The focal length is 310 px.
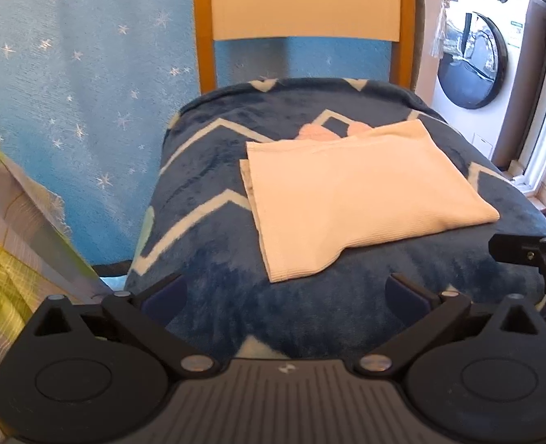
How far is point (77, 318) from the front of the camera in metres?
0.071

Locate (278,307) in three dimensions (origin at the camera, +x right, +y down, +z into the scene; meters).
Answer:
(0.003, 0.045, 0.156)

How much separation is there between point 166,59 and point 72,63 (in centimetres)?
15.3

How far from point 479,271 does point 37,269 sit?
1.503 feet

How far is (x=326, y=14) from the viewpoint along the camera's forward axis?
1.171 ft

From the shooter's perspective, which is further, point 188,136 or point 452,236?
point 188,136

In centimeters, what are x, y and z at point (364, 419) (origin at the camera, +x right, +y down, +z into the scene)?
(1.6, 3.6, 4.4)

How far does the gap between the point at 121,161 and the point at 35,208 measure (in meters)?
0.185

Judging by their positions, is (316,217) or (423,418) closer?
(423,418)

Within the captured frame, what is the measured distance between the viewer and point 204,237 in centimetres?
19.8

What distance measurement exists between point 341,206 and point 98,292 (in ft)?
1.696

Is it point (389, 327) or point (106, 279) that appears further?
point (106, 279)

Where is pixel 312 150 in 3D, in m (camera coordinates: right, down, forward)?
(0.034, -0.061, 0.258)

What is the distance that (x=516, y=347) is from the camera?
5.2 cm

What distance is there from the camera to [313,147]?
10.40 inches

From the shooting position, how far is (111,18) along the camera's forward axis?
12.54 inches

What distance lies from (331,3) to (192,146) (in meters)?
0.286

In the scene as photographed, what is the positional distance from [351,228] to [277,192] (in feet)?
0.201

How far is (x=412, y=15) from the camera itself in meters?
0.352

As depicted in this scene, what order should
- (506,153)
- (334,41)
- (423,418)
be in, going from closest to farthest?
(423,418) < (334,41) < (506,153)

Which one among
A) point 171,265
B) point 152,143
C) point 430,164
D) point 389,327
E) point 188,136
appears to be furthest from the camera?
point 152,143

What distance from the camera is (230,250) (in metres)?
0.187

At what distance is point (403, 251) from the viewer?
180 mm
